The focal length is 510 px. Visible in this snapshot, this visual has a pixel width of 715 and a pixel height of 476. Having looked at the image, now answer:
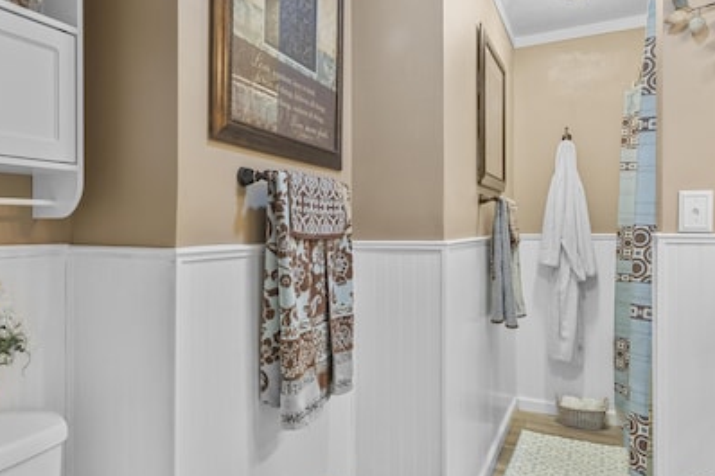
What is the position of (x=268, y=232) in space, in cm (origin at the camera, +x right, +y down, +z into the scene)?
(-25, -2, 140)

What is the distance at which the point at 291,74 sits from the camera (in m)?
1.57

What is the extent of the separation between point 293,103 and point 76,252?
0.77 metres

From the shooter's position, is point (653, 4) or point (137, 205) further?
point (653, 4)

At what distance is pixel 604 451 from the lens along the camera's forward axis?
2956 mm

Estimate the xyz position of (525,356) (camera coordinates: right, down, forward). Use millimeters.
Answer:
(1108, 796, 3608)

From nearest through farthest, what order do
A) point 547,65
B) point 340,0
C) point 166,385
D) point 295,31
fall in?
point 166,385
point 295,31
point 340,0
point 547,65

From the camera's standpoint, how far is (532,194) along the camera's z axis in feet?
11.7

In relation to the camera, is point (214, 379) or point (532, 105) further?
point (532, 105)

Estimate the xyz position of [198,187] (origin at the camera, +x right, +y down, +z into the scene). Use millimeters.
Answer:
(-382, -120, 1185)

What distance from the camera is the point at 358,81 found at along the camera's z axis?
201 cm

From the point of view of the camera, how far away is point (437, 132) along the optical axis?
6.19 feet

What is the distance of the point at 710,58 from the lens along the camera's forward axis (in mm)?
1739

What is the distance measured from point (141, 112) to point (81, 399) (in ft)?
2.34

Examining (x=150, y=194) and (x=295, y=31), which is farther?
(x=295, y=31)

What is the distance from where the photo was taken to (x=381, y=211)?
6.54ft

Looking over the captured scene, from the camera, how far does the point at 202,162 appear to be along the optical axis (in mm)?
1195

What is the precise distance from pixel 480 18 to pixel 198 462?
2.25 meters

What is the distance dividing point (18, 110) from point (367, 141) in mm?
1267

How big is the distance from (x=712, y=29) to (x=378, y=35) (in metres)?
1.06

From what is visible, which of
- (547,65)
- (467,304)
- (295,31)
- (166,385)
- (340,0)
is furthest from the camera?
(547,65)

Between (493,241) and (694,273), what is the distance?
1059mm

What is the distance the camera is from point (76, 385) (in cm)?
120
